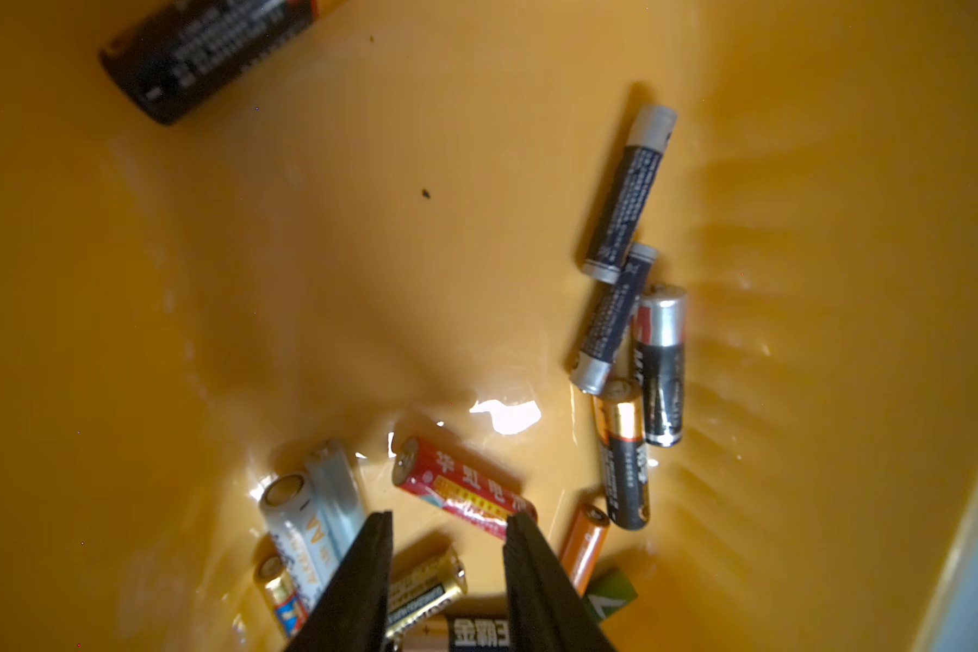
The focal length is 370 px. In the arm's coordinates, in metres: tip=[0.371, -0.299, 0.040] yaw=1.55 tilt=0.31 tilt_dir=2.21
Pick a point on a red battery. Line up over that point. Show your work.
Red battery: at (460, 490)
Going straight down, the gripper lands at: (445, 502)
Offset right in the image ≈ 0.005 m
Offset up in the image ≈ 0.002 m
Image right, in the arm's axes = (cos(yaw), sin(yaw)) = (cos(1.55), sin(1.55)) = (0.021, 1.000)
Image up, in the arm's axes = (-sin(yaw), cos(yaw)) = (-1.000, 0.021)
Move = offset right × image right + offset up × image up = 0.005 × (0.021, 1.000) + 0.002 × (-1.000, 0.021) = (-0.002, 0.005) m
Goal = tip + move = (0.371, -0.299) + (-0.002, 0.005) = (0.369, -0.294) m
Length of the move = √((-0.002)² + 0.005²) = 0.005 m
Lined up already (within 0.02 m)? 0.005 < 0.02, so yes
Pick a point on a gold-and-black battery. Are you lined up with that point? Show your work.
Gold-and-black battery: at (429, 577)
Going straight down, the gripper lands at: (445, 502)
Offset right in the image ≈ -0.004 m
Offset up in the image ≈ -0.028 m
Image right, in the arm's axes = (cos(yaw), sin(yaw)) = (cos(1.55), sin(1.55)) = (0.021, 1.000)
Image up, in the arm's axes = (-sin(yaw), cos(yaw)) = (-1.000, 0.021)
Move = offset right × image right + offset up × image up = -0.004 × (0.021, 1.000) + (-0.028) × (-1.000, 0.021) = (0.028, -0.005) m
Goal = tip + move = (0.371, -0.299) + (0.028, -0.005) = (0.399, -0.304) m
Length of the move = √(0.028² + (-0.005)²) = 0.028 m
Lined up (within 0.02 m)? 0.028 ≥ 0.02, so no
